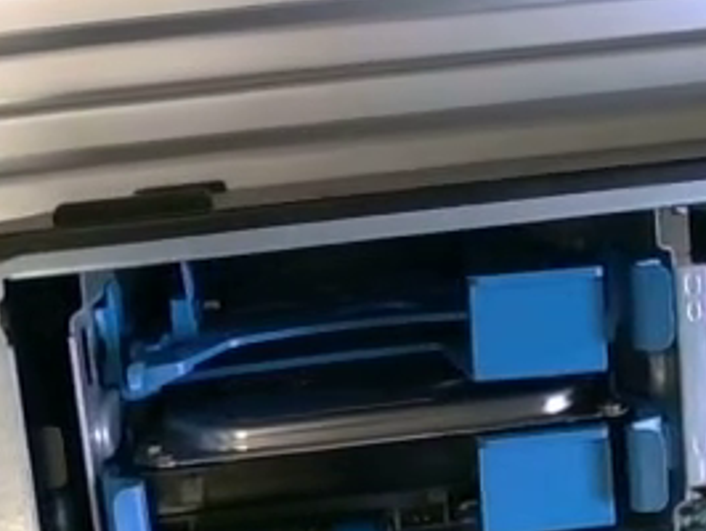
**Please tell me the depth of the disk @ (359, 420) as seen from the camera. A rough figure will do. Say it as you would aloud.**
Twenty-one centimetres.

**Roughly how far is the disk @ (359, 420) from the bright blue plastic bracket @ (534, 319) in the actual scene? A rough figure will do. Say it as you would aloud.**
Four centimetres.

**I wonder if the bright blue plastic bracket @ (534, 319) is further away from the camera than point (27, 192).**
No.

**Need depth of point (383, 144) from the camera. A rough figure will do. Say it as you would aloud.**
Thirty-six centimetres.

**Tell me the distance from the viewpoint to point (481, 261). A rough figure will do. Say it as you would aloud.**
Twenty-one centimetres.

